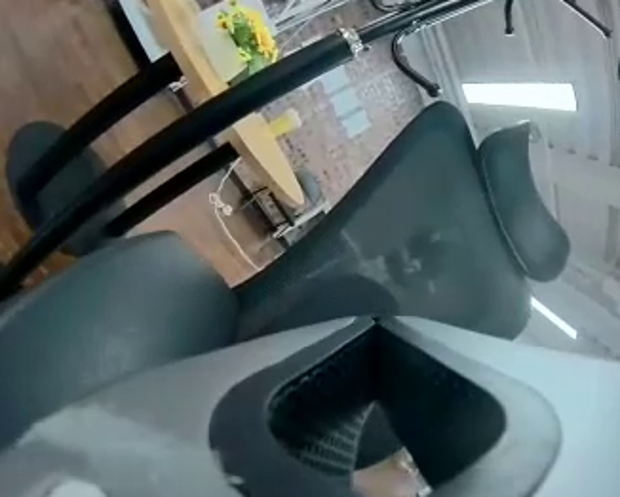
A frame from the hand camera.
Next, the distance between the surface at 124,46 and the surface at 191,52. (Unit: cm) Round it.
Taking depth into account, the surface at 124,46 and the surface at 191,52 are 189 centimeters apart.
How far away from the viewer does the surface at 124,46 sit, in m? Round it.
Looking through the camera, the surface at 124,46 is about 1.58 meters away.
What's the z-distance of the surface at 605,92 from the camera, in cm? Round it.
Looking through the camera, the surface at 605,92 is about 112 centimeters away.
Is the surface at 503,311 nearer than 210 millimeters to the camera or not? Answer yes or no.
No.
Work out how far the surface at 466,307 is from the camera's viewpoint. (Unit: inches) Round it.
In camera coordinates, the surface at 466,307 has a depth of 18 inches.
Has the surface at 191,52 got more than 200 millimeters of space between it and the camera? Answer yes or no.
Yes.
